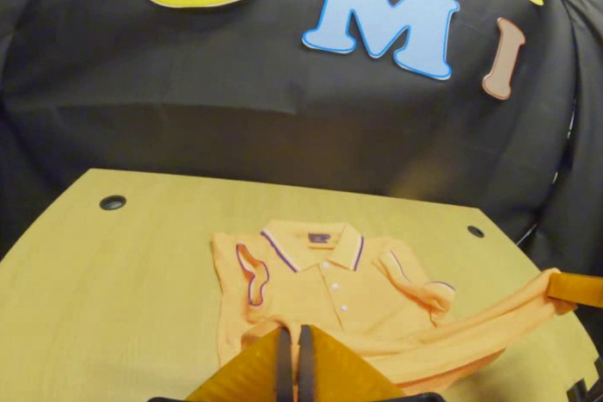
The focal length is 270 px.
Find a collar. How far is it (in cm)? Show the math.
Location: (283, 231)
Endpoints: (272, 245), (362, 249)
Apparent size = √((362 - 272)² + (249 - 245)²) = 90 px
True size ≈ 15.8 cm
Depth = focal length · true size / apparent size = 270 · 15.8 / 90 = 47.4 cm
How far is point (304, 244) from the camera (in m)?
0.47
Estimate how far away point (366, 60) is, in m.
0.51
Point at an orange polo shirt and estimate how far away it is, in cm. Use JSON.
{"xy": [310, 275], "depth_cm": 40.9}
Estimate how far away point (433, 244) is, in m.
0.54
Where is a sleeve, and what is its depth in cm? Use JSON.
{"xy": [398, 262], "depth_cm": 43.5}
